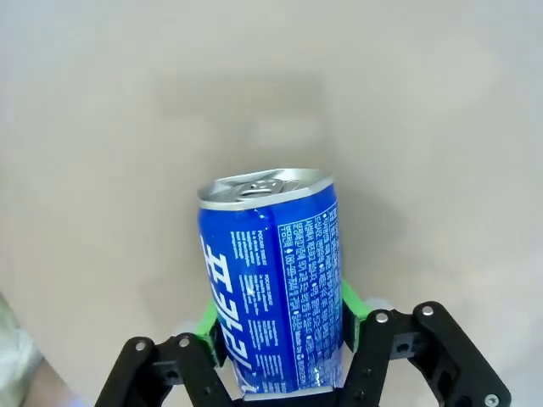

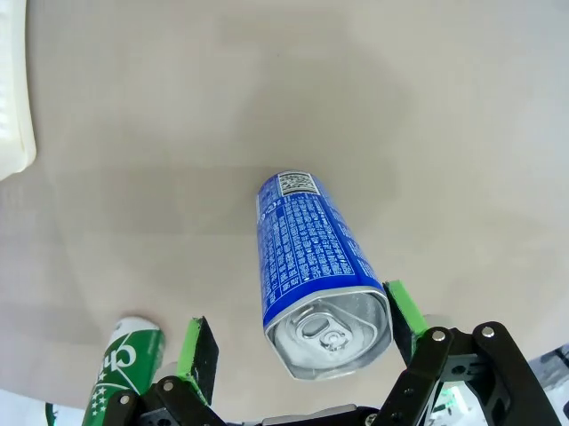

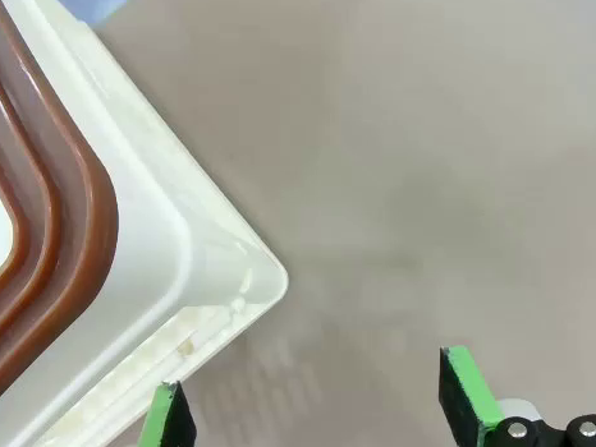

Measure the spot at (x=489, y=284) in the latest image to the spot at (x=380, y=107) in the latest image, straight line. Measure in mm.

123

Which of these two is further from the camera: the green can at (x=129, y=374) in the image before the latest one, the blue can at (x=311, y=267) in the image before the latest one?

green can

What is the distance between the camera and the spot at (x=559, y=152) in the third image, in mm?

256

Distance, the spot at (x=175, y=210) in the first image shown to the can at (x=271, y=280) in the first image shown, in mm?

78

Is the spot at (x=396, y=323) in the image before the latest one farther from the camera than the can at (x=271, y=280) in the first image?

yes

